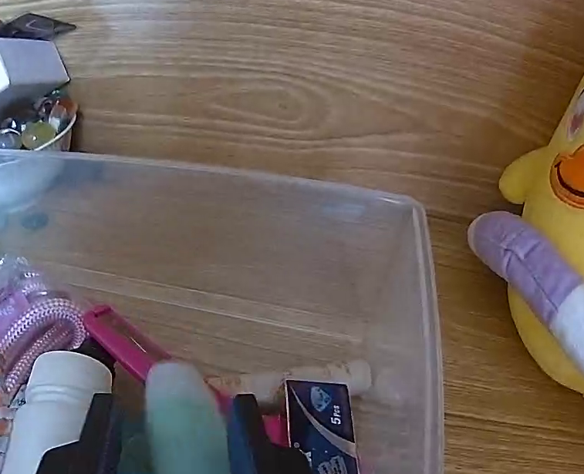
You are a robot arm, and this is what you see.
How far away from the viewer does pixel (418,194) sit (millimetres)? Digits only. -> 319
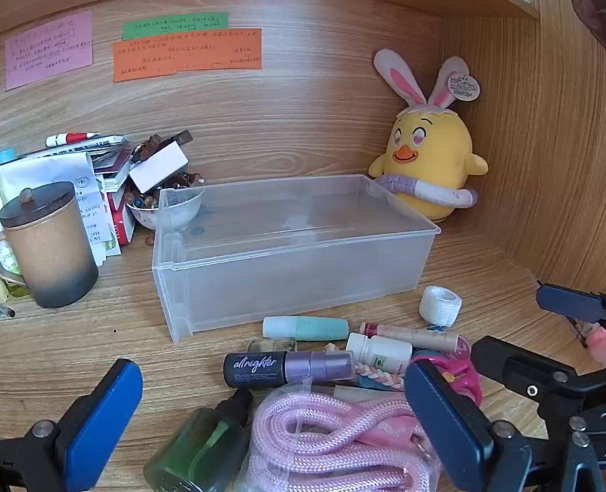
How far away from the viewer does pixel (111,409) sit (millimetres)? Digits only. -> 73
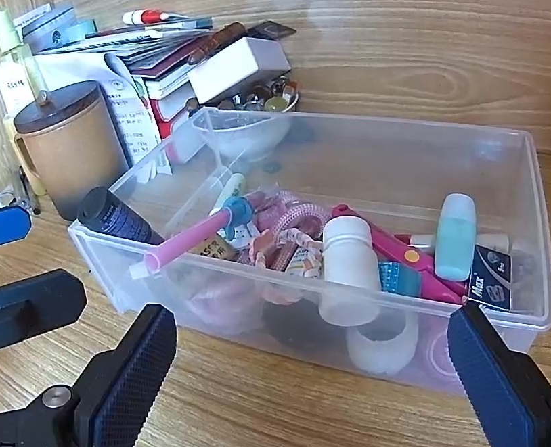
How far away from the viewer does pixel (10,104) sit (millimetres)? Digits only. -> 369
